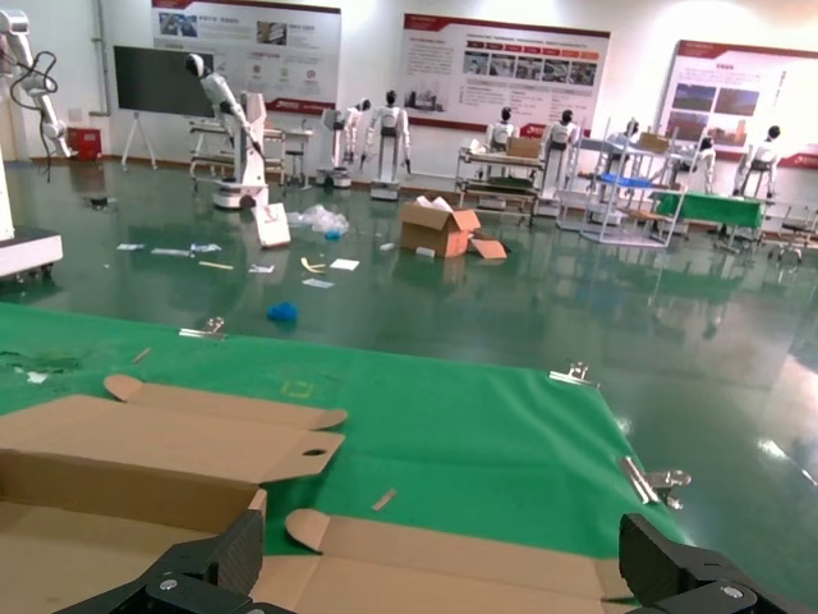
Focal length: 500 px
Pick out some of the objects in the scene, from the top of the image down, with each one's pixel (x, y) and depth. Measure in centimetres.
- black display screen: [147, 79]; 661.2 cm
- white humanoid robot: [244, 122]; 502.1 cm
- white humanoid robot: [393, 123]; 663.2 cm
- white humanoid robot: [559, 140]; 625.5 cm
- red box: [86, 143]; 668.6 cm
- white humanoid robot: [763, 157]; 596.4 cm
- white humanoid robot: [338, 174]; 700.7 cm
- green covered table: [744, 212]; 551.4 cm
- clear plastic bag: [320, 219]; 488.9 cm
- open cardboard box: [447, 234]; 422.4 cm
- white humanoid robot: [22, 250]; 256.8 cm
- green covered table: [518, 456]; 58.4 cm
- open cardboard box: [93, 491]; 43.1 cm
- open cardboard box: [359, 567]; 40.7 cm

